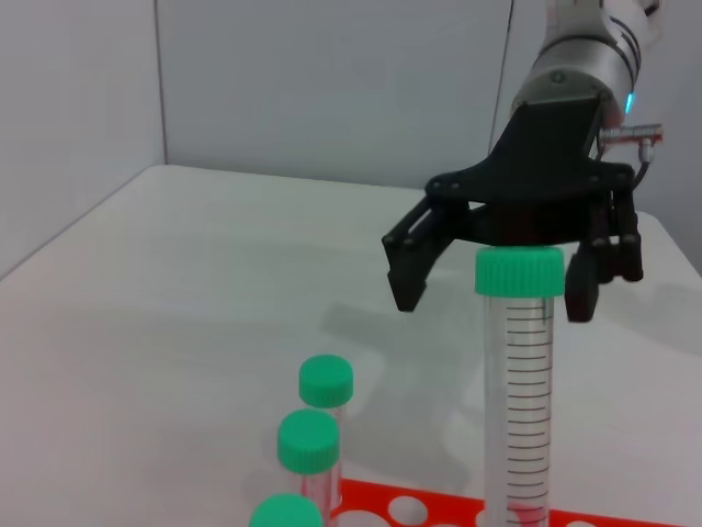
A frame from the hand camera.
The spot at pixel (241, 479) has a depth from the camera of 36.2 cm.
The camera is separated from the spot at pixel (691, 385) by 46.8 cm.
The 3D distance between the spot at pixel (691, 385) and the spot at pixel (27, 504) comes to 42.1 cm.
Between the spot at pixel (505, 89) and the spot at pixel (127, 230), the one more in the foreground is the spot at pixel (127, 230).
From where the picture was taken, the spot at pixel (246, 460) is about 37.4 cm away.
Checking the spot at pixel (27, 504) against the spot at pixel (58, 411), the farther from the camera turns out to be the spot at pixel (58, 411).
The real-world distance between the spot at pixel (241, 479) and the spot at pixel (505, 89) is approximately 53.8 cm.
